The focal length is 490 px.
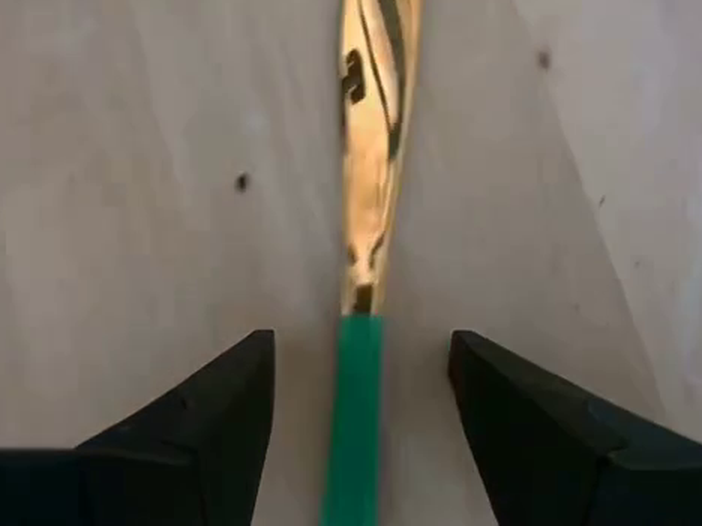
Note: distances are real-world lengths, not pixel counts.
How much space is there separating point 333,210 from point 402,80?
3.3 centimetres

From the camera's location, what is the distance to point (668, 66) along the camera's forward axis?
113mm

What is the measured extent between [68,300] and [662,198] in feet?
0.447

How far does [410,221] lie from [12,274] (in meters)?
0.095

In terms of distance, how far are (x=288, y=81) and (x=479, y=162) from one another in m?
0.048

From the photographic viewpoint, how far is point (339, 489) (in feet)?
0.341

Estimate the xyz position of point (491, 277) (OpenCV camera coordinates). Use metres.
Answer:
(0.031, 0.003, 0.109)

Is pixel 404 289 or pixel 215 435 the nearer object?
pixel 215 435

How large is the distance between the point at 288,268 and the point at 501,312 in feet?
0.157

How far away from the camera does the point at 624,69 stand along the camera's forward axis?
113 millimetres

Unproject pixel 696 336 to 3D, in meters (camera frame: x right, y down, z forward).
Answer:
(0.073, 0.016, 0.108)

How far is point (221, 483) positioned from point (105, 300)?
0.063 metres

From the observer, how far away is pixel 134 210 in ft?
0.367

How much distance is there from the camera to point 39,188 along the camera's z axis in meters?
0.112

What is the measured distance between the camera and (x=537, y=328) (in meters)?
0.108

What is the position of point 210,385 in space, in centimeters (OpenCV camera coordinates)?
(-2.2, 1.9, 7.4)

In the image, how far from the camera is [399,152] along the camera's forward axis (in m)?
0.110

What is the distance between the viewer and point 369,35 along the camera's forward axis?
4.38 inches

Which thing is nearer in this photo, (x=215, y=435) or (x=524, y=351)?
(x=215, y=435)

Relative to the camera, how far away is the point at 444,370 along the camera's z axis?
108mm
